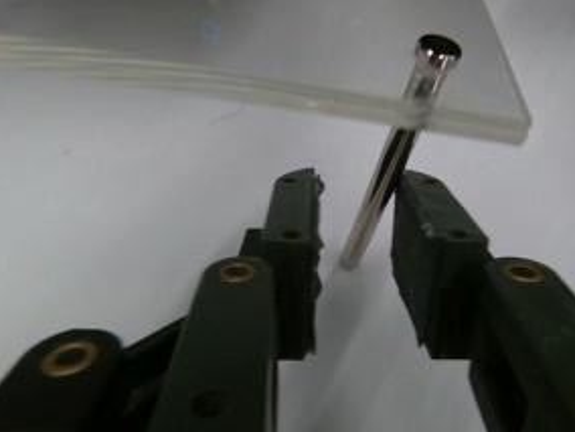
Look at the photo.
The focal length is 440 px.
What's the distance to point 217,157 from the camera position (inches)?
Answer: around 5.7 inches
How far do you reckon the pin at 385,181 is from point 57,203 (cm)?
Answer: around 9.5 centimeters
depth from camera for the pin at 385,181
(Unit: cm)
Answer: around 9.2 centimeters
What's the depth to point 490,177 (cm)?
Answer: around 14.9 centimeters
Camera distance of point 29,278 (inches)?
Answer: around 4.8 inches
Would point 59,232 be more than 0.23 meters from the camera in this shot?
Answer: no
